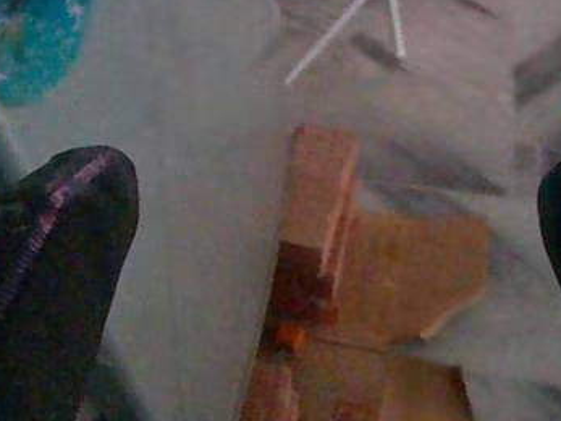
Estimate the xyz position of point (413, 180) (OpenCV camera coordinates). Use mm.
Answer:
(216, -49, 1071)

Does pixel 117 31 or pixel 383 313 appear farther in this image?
pixel 383 313

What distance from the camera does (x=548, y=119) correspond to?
1155mm

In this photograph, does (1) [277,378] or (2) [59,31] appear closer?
(2) [59,31]

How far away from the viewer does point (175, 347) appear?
0.436 metres

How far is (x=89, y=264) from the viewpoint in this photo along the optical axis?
0.085 metres

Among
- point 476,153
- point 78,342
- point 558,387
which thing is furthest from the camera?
point 476,153

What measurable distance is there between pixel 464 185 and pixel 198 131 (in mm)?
728

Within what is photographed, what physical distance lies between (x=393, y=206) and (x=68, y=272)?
0.982m

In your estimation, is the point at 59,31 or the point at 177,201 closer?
the point at 59,31

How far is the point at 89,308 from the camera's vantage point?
0.086 meters

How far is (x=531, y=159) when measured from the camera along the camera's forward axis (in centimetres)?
109.4

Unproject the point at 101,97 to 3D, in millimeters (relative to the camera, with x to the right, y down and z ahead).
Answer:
(-78, -49, 283)

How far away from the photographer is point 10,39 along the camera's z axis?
218mm

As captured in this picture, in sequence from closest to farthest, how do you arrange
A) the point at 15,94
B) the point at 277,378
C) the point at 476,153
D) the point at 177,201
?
the point at 15,94
the point at 177,201
the point at 277,378
the point at 476,153

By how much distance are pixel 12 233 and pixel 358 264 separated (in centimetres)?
90.8

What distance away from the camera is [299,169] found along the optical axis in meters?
0.850

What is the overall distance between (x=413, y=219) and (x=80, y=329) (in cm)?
95.6

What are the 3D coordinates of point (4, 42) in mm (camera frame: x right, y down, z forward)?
(-91, -55, 214)

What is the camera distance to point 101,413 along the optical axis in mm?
400

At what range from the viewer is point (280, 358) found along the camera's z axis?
88.7 centimetres

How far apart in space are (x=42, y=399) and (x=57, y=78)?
0.197 m
